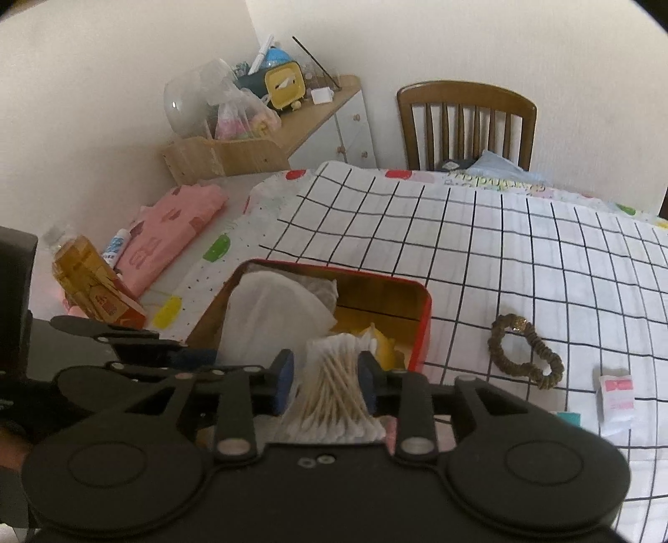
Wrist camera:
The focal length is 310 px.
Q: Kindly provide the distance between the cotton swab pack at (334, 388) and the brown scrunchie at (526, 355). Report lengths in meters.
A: 0.177 m.
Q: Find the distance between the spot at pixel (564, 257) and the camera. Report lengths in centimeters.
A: 28.2 cm.
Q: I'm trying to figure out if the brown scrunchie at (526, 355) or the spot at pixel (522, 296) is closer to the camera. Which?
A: The brown scrunchie at (526, 355).
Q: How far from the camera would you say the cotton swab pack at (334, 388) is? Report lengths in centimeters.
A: 17.8 cm.
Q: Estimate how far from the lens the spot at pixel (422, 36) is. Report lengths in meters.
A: 0.718 m.
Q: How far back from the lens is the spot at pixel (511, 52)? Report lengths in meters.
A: 0.634 m.
